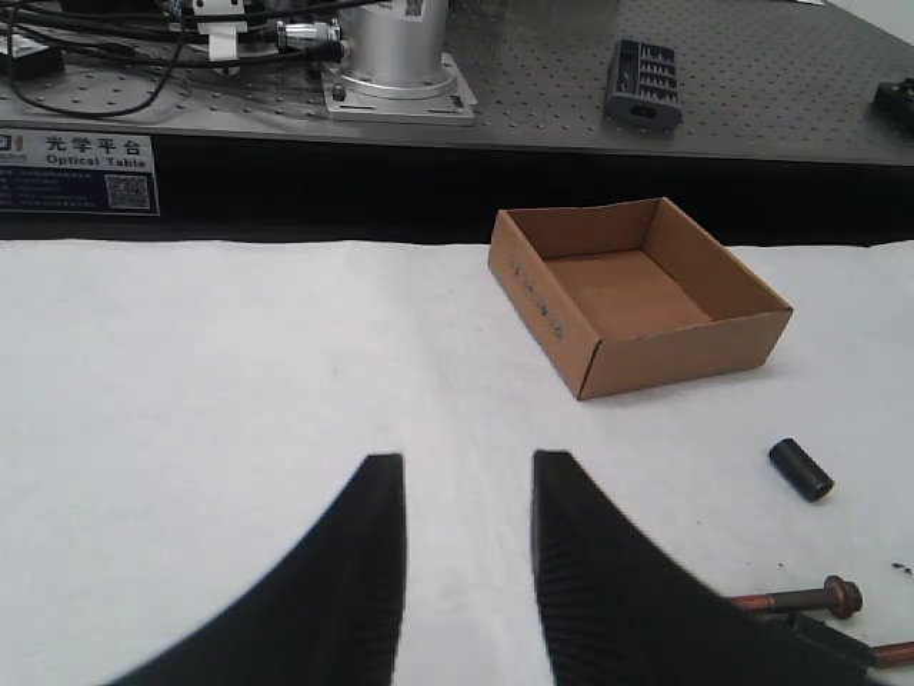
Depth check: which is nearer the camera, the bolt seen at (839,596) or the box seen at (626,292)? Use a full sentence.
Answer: Of the bolt seen at (839,596) and the box seen at (626,292), the shallower in depth is the bolt.
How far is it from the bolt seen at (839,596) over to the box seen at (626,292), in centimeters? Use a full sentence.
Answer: The distance from the bolt seen at (839,596) to the box seen at (626,292) is 25.4 cm.
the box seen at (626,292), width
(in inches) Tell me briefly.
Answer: For the box seen at (626,292), the width is 6.7 in.
